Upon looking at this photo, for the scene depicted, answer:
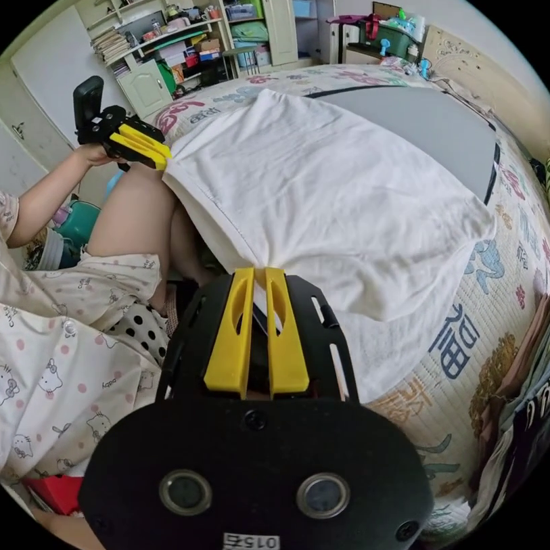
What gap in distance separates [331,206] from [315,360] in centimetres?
22.1

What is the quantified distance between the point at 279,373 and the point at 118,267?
0.39 meters

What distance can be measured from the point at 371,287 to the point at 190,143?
0.48m

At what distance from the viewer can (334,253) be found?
0.737 feet

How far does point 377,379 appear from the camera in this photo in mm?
205

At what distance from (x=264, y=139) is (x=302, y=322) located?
14.14 inches

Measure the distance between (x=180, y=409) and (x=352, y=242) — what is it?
236 mm

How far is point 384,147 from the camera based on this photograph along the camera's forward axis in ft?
0.89

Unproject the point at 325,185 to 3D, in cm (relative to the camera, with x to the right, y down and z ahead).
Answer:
(7.4, -12.6, 24.8)

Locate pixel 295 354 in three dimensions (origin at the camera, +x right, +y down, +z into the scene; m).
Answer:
(0.009, 0.030, 0.070)

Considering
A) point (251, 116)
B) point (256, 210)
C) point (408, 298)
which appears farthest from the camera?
point (251, 116)

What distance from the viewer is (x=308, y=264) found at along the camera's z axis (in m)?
0.22

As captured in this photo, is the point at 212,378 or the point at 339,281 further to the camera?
the point at 339,281

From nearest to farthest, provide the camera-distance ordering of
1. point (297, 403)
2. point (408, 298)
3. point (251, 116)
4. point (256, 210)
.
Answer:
point (297, 403) < point (408, 298) < point (256, 210) < point (251, 116)

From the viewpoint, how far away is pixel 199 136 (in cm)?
37.2

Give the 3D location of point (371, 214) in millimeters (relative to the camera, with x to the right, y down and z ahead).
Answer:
(132, -80, 234)

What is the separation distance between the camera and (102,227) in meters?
0.31

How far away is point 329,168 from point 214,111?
1.595 ft

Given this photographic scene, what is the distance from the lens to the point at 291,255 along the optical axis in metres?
0.23

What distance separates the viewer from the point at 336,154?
264mm

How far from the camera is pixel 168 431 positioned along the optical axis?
0.04 m

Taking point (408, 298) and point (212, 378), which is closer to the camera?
point (212, 378)

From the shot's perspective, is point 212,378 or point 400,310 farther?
point 400,310
